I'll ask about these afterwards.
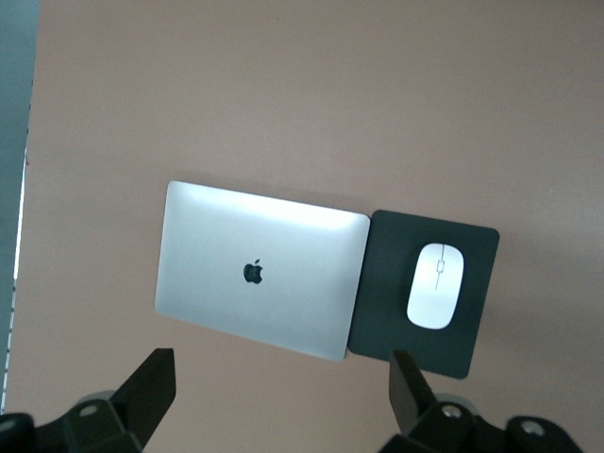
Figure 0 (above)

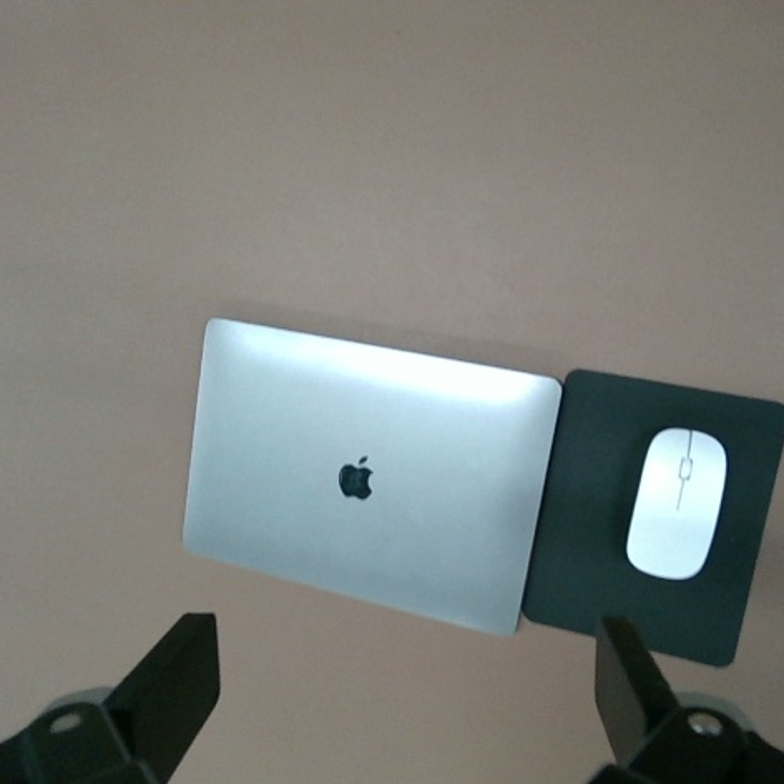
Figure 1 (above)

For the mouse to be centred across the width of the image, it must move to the left.
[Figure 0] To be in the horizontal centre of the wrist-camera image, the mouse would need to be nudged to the left.
